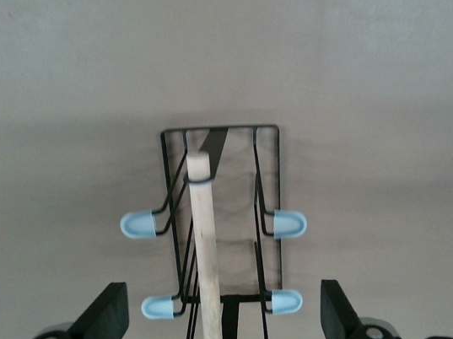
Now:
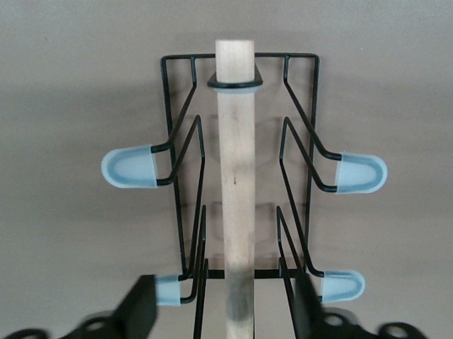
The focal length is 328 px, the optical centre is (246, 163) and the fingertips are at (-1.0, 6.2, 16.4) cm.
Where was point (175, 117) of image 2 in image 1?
[172, 174]
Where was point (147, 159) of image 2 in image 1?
[149, 218]
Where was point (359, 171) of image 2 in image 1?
[287, 223]
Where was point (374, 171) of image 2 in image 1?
[297, 222]
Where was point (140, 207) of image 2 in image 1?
[146, 246]
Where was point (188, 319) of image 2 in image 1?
[180, 328]
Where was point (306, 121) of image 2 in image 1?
[261, 184]
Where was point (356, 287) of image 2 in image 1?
[296, 302]
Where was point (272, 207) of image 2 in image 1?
[251, 243]
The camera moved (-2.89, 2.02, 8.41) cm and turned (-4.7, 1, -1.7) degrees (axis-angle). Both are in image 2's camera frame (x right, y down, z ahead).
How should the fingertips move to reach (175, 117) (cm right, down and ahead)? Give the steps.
In image 1: (172, 174)
Lens distortion: small
With the camera's turn undone = (172, 174) rotated by (4.7, -1, 1.7) degrees = (166, 145)
Shift in y = 145 - 117 = 28 px
Pixels from centre = 145 - 163 = -18 px
Depth = (focal length · move down - pixels from centre · move ahead) / shift = (328 · 2.02 - (-18) · 8.41) / 28 = (662.56 - (-151.38)) / 28 = 813.94 / 28 = 29.1 cm
Right of the camera = (x - centre x) · depth / focal length = (175 - 246) · 29.1 / 328 = -6.3 cm
Down from the camera = (y - centre y) · depth / focal length = (117 - 163) · 29.1 / 328 = -4.1 cm
From the fingertips = (right, down, depth) - fingertips = (-6.3, -4.1, 29.1) - (-1.0, 6.2, 16.4) = (-5.3, -10.3, 12.7) cm
If I closed now, would that point be between the fingertips? no
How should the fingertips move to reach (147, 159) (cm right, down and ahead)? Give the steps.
In image 1: (149, 218)
Lens distortion: small
With the camera's turn undone = (149, 218) rotated by (4.7, -1, 1.7) degrees = (143, 188)
Shift in y = 188 - 159 = 29 px
Pixels from centre = 188 - 163 = 25 px
Depth = (focal length · move down - pixels from centre · move ahead) / shift = (328 · 2.02 - 25 · 8.41) / 29 = (662.56 - 210.25) / 29 = 452.31 / 29 = 15.6 cm
Right of the camera = (x - centre x) · depth / focal length = (147 - 246) · 15.6 / 328 = -4.7 cm
Down from the camera = (y - centre y) · depth / focal length = (159 - 163) · 15.6 / 328 = -0.2 cm
From the fingertips = (right, down, depth) - fingertips = (-4.7, -0.2, 15.6) - (-1.0, 6.2, 16.4) = (-3.7, -6.4, -0.8) cm
If I closed now, would that point be between the fingertips? no
